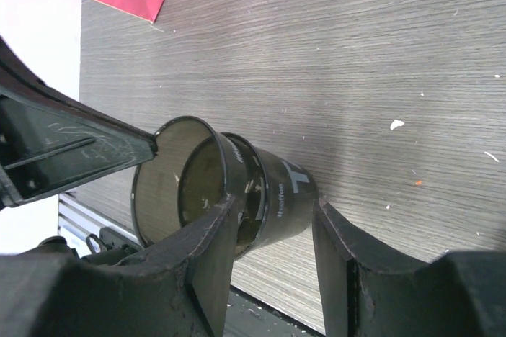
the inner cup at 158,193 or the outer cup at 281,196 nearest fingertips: the outer cup
